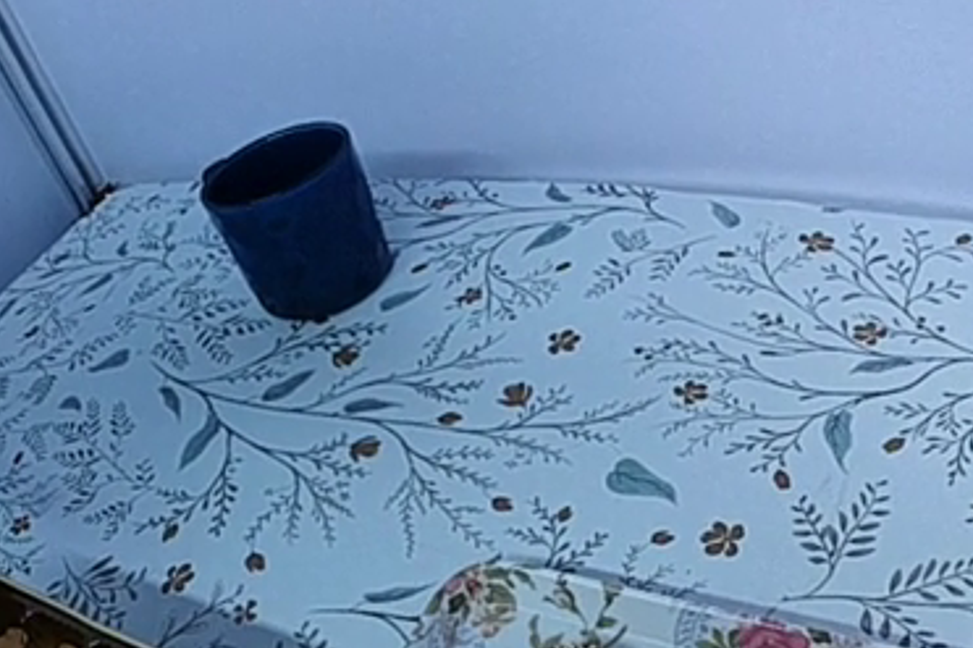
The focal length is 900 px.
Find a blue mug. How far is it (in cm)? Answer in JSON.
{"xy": [287, 203], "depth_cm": 44.4}
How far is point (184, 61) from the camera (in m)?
0.641
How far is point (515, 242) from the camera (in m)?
0.496
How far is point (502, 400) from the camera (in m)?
0.408
